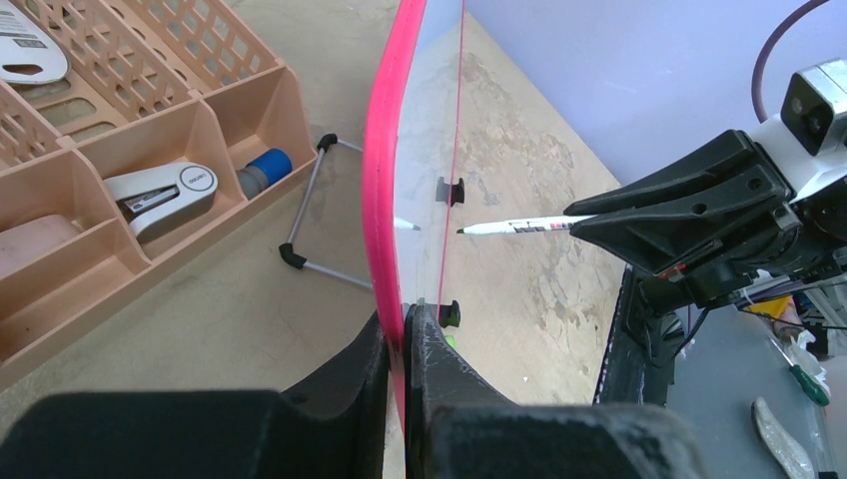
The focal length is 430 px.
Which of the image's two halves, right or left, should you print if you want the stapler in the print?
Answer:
left
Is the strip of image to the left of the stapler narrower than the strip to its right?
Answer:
yes
